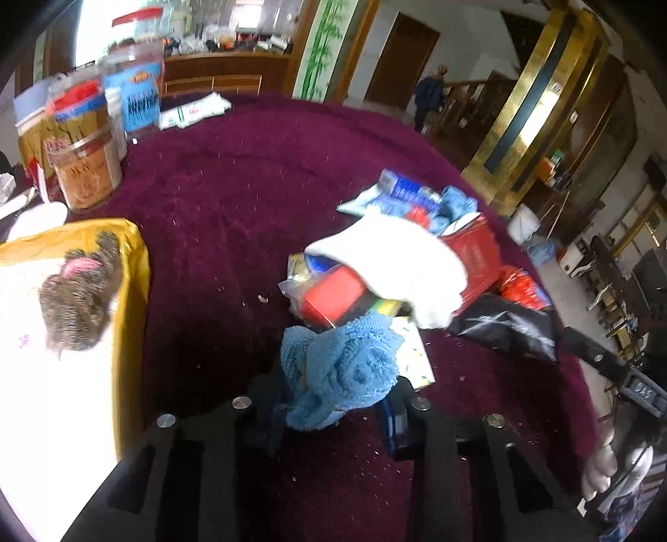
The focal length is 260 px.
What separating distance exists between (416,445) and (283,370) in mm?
56

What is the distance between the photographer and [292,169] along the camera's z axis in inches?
11.57

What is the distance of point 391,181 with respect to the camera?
0.898ft

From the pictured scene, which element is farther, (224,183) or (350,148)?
(350,148)

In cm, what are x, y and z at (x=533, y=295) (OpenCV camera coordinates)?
(23.3, 1.0, 22.4)

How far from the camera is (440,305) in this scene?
0.543 ft

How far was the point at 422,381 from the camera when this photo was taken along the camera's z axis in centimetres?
14.8

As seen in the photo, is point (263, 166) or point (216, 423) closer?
point (216, 423)

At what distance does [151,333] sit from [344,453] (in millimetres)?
146

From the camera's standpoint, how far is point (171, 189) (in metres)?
0.218

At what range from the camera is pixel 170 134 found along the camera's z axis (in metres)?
0.287

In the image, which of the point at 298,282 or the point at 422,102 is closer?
the point at 298,282

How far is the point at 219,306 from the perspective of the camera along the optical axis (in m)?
0.165

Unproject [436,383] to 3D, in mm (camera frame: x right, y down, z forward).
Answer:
(83, 74, 176)

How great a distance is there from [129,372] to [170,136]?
35.6 cm

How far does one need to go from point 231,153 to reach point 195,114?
173 millimetres

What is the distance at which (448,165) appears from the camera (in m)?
0.472

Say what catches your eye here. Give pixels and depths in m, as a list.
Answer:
- blue fluffy cloth (346, 367): 0.079 m
- maroon tabletop (234, 200): 0.231 m
